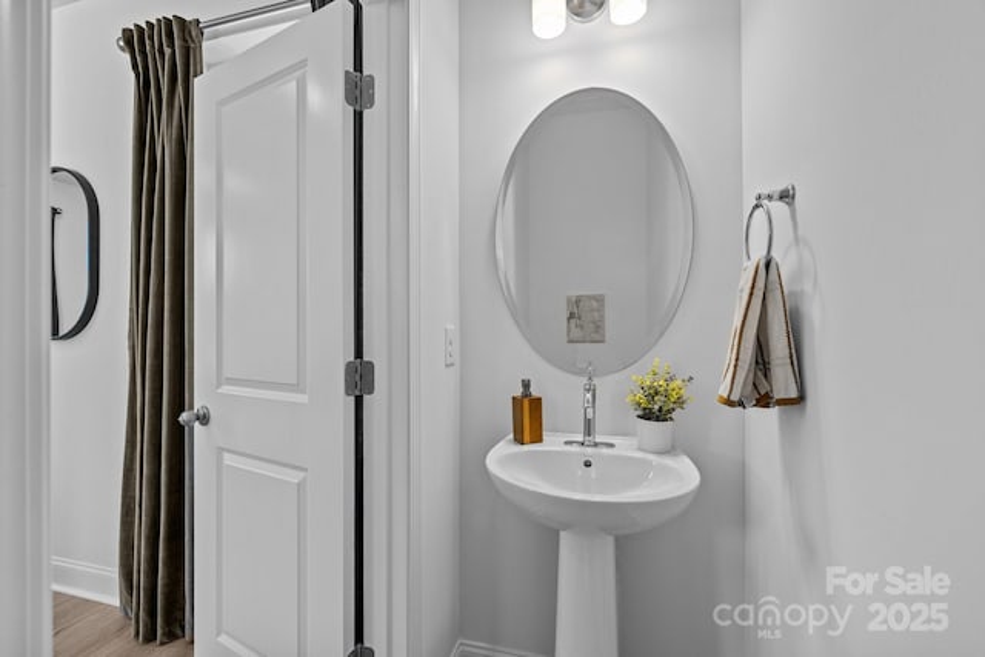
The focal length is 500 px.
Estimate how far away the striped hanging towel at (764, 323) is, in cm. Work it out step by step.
Opposite edges: (759, 257), (759, 407)
True size ~ 33.4 cm
Size in the image = 407 - 257 = 150 px
Depth = focal length * true size / size in the image = 500 * 33.4 / 150 = 111.3 cm
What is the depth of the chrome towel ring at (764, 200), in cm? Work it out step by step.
Opposite edges: (789, 184), (747, 258)
True size ~ 19.6 cm
Size in the image = sqrt((789 - 747)**2 + (258 - 184)**2) = 85 px
Depth = focal length * true size / size in the image = 500 * 19.6 / 85 = 115.3 cm
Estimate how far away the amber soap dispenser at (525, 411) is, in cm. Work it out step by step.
Opposite edges: (526, 378), (527, 444)
True size ~ 21.4 cm
Size in the image = sqrt((527 - 526)**2 + (444 - 378)**2) = 66 px
Depth = focal length * true size / size in the image = 500 * 21.4 / 66 = 162.1 cm
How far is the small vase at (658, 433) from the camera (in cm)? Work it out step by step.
Opposite edges: (636, 435), (674, 435)
True size ~ 11.6 cm
Size in the image = 674 - 636 = 38 px
Depth = focal length * true size / size in the image = 500 * 11.6 / 38 = 152.6 cm
